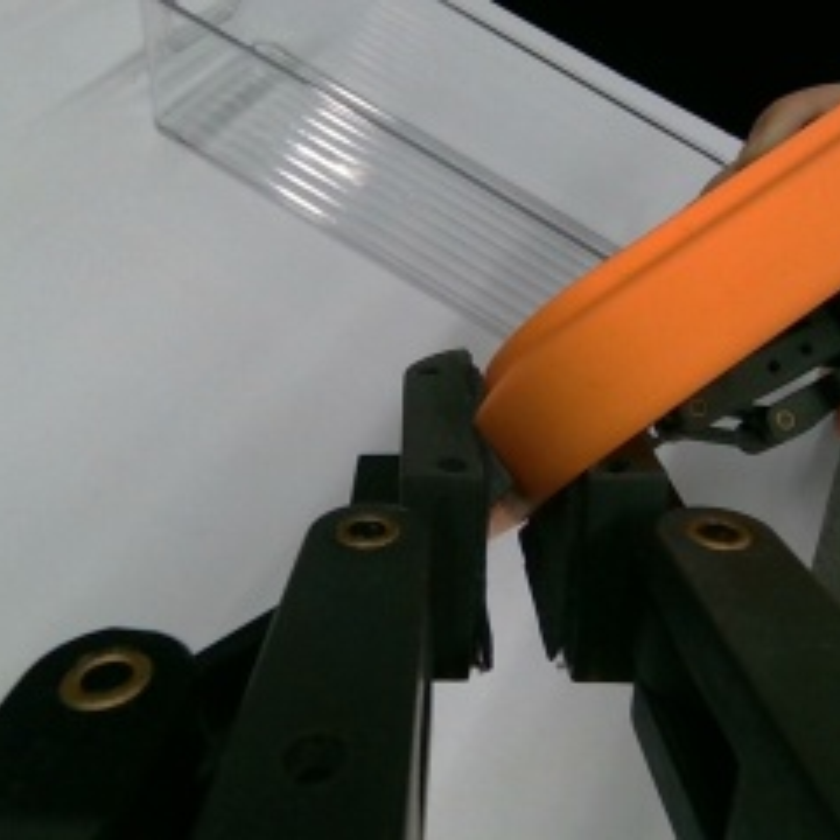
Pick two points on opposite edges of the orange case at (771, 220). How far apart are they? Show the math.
True size ≈ 1.7 cm
Opposite edges: (739, 174), (826, 297)
Apparent size = √((826 − 739)² + (297 − 174)²) = 151 px
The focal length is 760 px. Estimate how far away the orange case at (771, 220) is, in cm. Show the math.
Distance = focal length × true size / apparent size = 760 × 1.7 / 151 = 8.6 cm
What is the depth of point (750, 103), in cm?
57.0
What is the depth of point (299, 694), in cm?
5.7
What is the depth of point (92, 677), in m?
0.062
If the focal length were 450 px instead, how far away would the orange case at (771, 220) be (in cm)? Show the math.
Distance = focal length × true size / apparent size = 450 × 1.7 / 151 = 5.1 cm
